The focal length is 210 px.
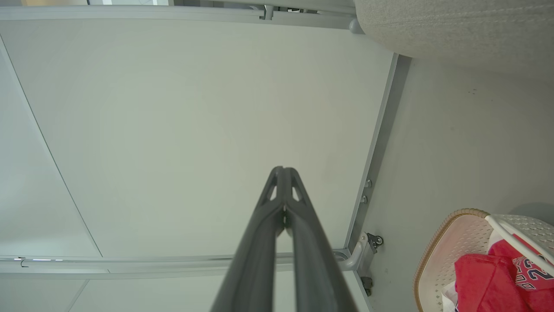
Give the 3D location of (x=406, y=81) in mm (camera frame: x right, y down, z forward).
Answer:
(305, -176, 497)

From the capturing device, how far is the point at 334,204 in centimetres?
70.6

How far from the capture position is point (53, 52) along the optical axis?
393 mm

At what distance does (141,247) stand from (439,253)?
0.817m

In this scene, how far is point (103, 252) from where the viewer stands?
0.679 m

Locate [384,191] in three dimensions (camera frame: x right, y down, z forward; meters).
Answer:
(0.316, 0.106, 0.624)

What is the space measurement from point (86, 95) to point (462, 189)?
2.539ft

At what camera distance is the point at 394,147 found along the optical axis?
55.9 cm

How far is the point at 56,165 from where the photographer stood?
1.683 feet

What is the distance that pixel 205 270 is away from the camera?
0.779 m

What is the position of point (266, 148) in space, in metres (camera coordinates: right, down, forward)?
(-0.029, -0.018, 0.557)

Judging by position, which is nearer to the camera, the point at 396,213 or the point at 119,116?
the point at 119,116

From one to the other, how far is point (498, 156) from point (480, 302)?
0.710ft

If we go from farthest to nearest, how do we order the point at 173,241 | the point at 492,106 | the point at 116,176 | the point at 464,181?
the point at 173,241
the point at 116,176
the point at 464,181
the point at 492,106

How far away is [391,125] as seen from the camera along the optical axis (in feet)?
1.834

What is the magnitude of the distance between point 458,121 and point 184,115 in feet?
1.821

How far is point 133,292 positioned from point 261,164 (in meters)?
0.598

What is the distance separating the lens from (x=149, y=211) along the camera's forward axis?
0.615 metres

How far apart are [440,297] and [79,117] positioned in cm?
83.6

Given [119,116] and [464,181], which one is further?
[119,116]

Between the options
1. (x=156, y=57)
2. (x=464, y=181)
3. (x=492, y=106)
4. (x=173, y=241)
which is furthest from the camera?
(x=173, y=241)

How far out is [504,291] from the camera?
266 mm

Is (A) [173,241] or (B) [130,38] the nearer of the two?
(B) [130,38]
